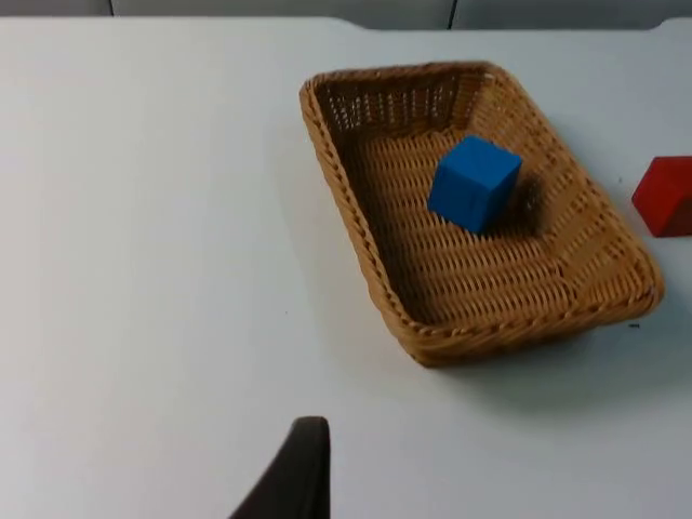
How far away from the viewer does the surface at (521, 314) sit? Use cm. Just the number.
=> 49.2
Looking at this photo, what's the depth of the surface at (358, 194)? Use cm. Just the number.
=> 56.3
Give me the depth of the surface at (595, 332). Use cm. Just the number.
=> 50.1
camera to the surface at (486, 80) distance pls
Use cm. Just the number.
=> 60.8
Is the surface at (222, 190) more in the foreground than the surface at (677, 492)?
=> Nope.
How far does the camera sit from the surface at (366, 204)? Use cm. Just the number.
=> 55.6
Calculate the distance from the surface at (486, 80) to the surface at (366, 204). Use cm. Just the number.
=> 17.0
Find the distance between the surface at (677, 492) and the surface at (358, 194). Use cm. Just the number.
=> 31.9
